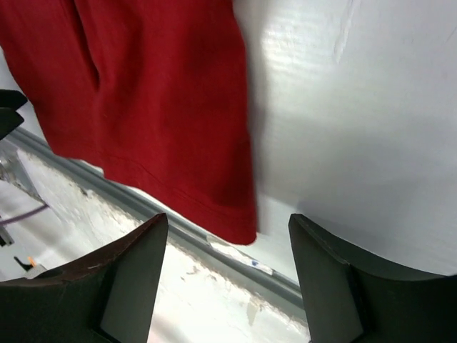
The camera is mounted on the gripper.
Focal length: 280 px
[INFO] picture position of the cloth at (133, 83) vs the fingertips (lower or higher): higher
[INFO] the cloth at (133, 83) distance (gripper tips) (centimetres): 9.2
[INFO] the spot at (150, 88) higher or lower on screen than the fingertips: higher
